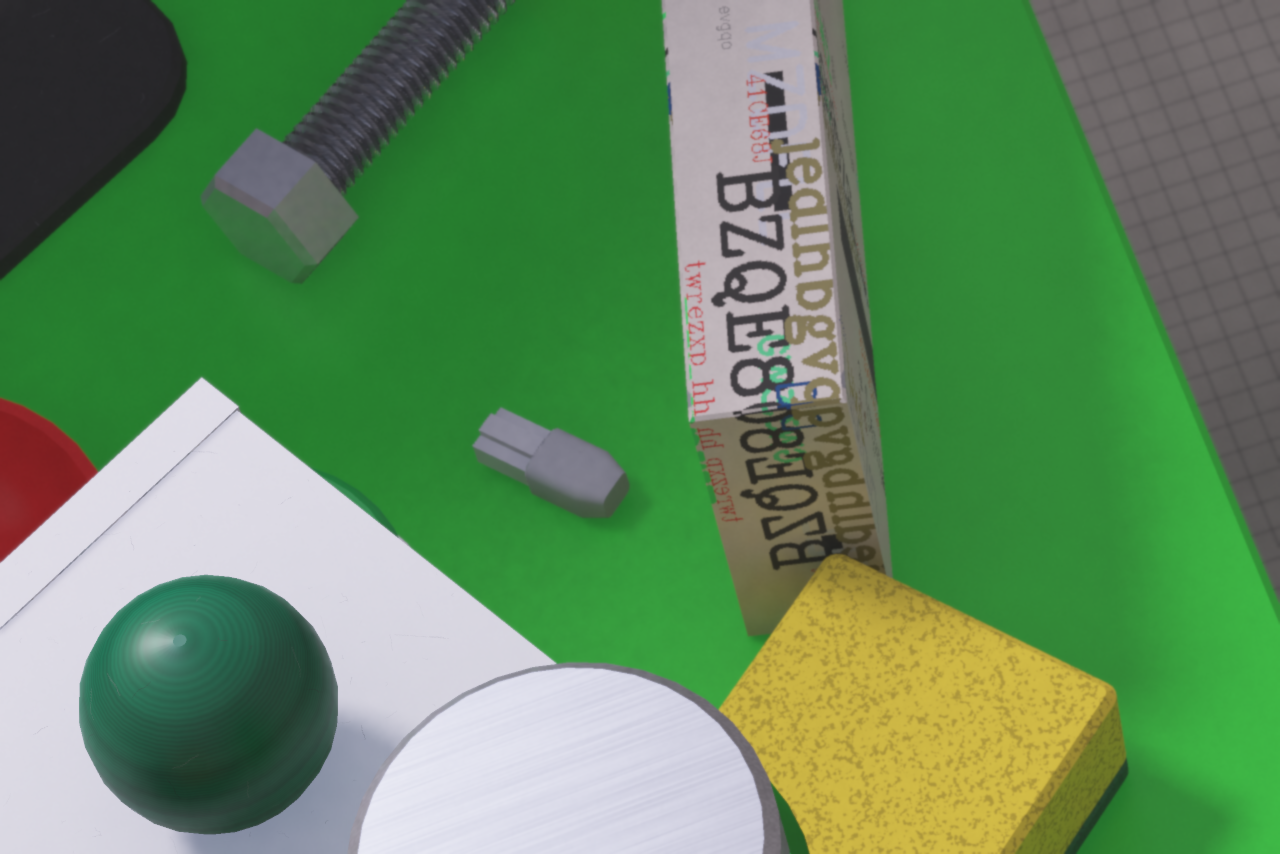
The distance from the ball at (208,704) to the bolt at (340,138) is 460 mm.
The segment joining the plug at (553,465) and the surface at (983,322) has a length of 104 mm.
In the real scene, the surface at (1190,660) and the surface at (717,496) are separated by 113 mm, point to point.
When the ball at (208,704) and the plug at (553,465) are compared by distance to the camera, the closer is the ball.
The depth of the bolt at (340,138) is 1266 mm.
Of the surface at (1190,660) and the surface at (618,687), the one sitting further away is the surface at (1190,660).
